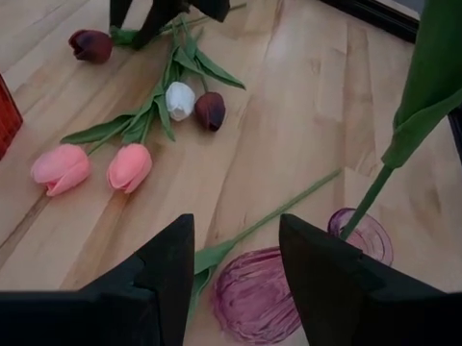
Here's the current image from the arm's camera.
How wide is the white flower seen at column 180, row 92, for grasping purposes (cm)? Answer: 3.1 cm
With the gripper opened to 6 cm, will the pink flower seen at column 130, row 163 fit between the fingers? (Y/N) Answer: Y
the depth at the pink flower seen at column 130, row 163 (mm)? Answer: 279 mm
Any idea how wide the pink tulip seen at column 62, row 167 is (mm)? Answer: 46 mm
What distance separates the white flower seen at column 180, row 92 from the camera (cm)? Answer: 34.1 cm
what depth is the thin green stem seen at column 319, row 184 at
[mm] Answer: 363 mm
